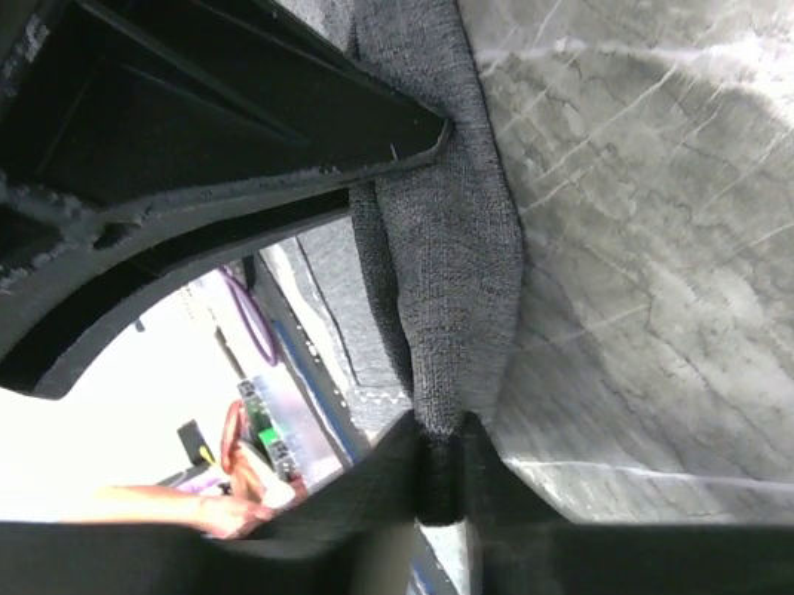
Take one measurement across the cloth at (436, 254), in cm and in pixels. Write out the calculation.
True size ≈ 4.3 cm
Edge pixels: (362, 270), (521, 238)
Size in the image = √((521 - 362)² + (270 - 238)²) = 162 px
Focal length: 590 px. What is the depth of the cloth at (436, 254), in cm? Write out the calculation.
Depth = focal length × true size / size in the image = 590 × 4.3 / 162 = 15.7 cm
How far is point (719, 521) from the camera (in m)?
0.135
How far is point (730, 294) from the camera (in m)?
0.107
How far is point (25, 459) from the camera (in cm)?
249.1
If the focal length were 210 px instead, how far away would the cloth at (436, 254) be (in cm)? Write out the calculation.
Depth = focal length × true size / size in the image = 210 × 4.3 / 162 = 5.6 cm
